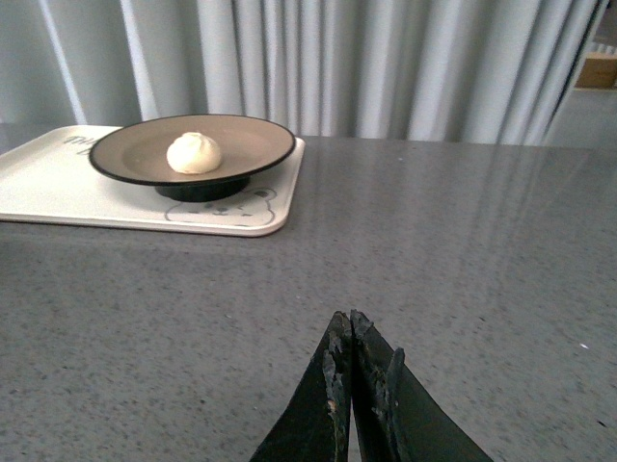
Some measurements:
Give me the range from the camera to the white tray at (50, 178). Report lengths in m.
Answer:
0.481
